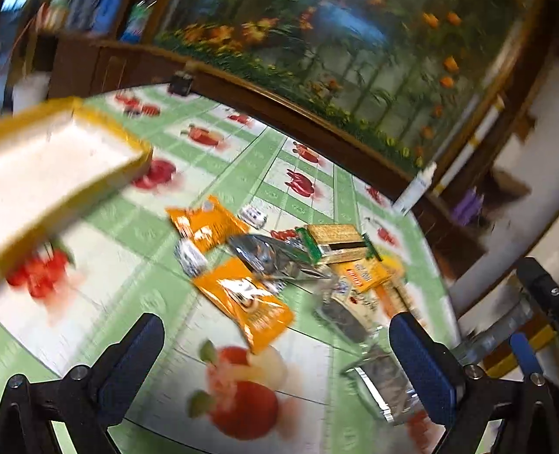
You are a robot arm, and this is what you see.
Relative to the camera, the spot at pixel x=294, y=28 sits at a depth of 105 cm.
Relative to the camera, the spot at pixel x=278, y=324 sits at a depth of 23 cm.
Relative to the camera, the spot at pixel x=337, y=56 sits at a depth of 113 cm.
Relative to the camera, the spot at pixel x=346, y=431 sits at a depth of 18 cm.
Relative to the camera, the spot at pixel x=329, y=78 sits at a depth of 121 cm.
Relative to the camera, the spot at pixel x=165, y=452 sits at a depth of 11 cm.
